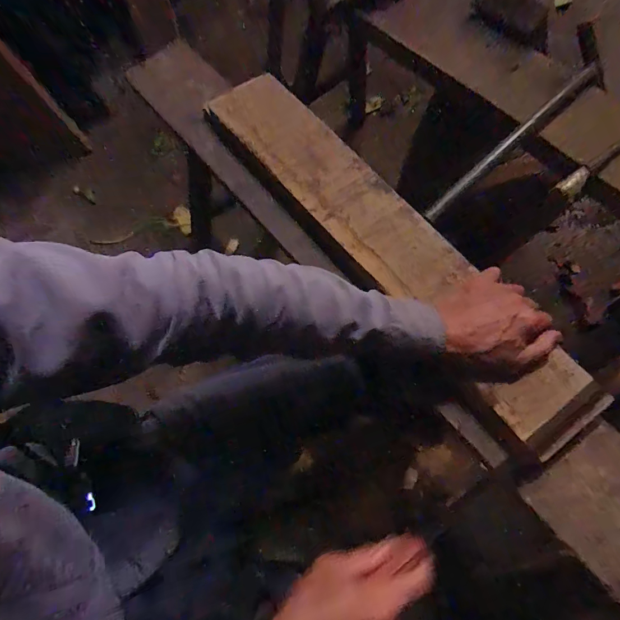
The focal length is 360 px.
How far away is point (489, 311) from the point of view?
0.39 m

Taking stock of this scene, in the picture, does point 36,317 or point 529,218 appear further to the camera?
point 529,218

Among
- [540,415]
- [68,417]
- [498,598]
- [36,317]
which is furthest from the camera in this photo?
[540,415]

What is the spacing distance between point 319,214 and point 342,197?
0.140 ft

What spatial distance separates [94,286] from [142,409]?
0.10 m

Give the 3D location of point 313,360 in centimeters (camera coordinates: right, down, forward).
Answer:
(0.3, 4.6, 33.3)

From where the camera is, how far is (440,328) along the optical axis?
37.0 cm

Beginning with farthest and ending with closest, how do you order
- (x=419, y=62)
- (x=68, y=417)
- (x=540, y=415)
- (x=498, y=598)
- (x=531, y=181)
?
(x=531, y=181) → (x=419, y=62) → (x=540, y=415) → (x=498, y=598) → (x=68, y=417)

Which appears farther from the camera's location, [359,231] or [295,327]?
[359,231]

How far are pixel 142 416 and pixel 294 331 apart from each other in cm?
13.6

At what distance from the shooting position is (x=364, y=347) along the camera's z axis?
344mm

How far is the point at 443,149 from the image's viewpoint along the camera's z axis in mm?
588

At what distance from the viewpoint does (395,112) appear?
20.65 inches

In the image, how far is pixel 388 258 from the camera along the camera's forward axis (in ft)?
1.53

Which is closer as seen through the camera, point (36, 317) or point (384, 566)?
point (36, 317)

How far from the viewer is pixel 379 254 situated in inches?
18.51

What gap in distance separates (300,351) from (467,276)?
0.797 feet

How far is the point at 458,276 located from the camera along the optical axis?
442 millimetres

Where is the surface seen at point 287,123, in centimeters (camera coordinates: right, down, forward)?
(-3.4, -28.6, 55.1)

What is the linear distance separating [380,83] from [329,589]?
1.856 ft

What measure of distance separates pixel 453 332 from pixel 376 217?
0.639ft

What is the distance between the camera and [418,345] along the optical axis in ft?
1.17

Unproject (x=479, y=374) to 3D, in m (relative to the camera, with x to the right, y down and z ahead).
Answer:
(0.178, 0.068, 0.379)
